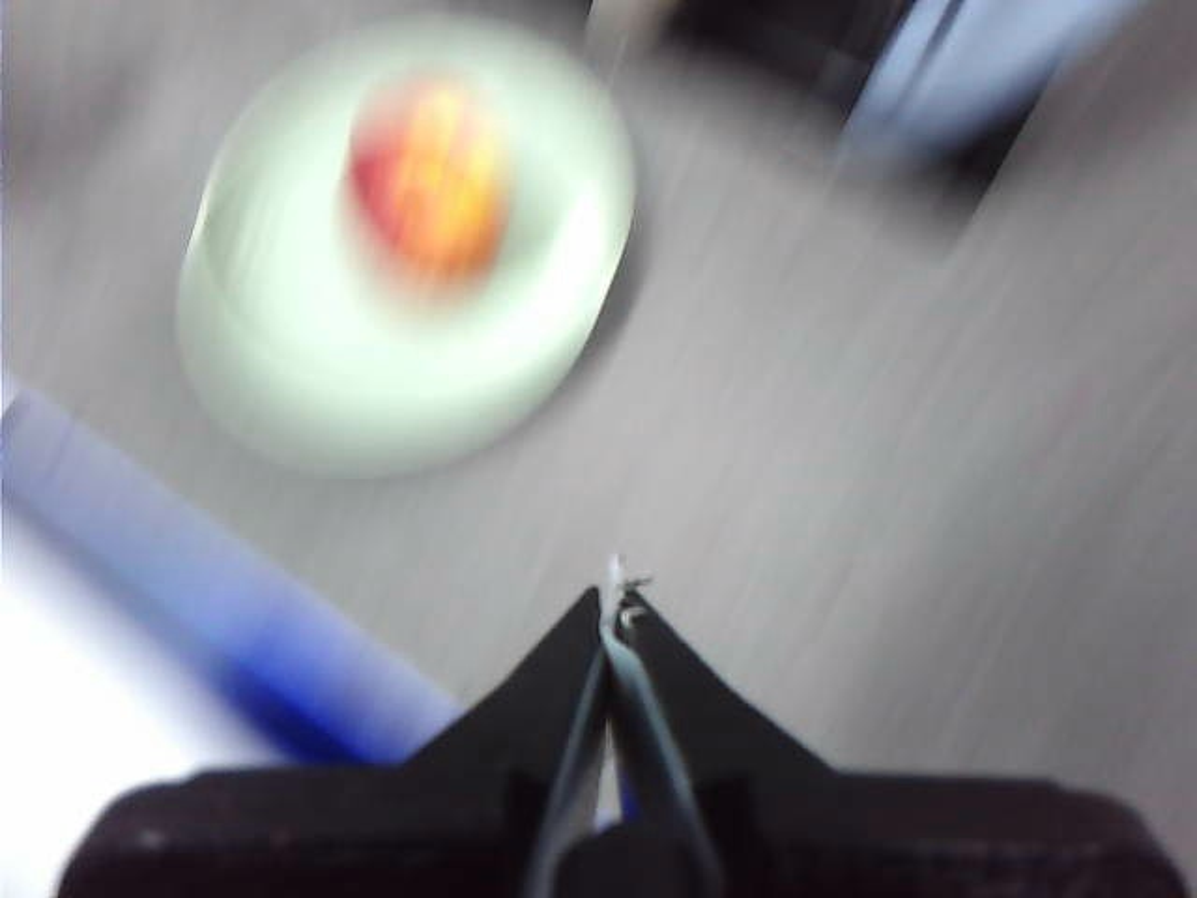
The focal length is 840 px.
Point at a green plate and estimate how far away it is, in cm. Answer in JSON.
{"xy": [343, 375], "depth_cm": 38.9}
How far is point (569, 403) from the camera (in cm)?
39.1
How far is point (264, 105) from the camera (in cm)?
45.8
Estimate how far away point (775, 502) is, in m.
0.372
